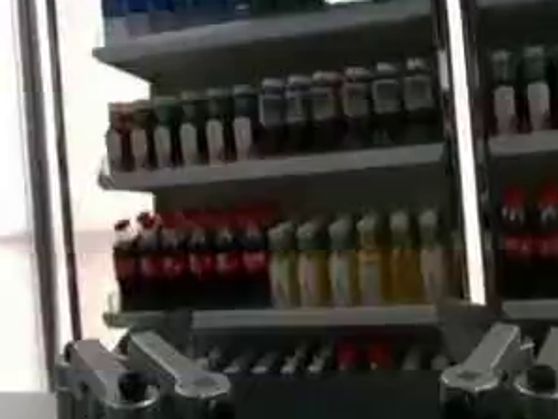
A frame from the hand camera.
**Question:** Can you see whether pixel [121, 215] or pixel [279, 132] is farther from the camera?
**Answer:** Pixel [121, 215].

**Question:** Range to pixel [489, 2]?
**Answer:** ~1.32 metres.

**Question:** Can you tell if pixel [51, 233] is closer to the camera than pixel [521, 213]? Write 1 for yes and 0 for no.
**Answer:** 0

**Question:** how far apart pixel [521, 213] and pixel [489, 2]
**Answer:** ~0.46 metres.

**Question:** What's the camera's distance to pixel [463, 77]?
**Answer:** ~1.24 metres.

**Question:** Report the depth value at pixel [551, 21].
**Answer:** ~1.40 metres.

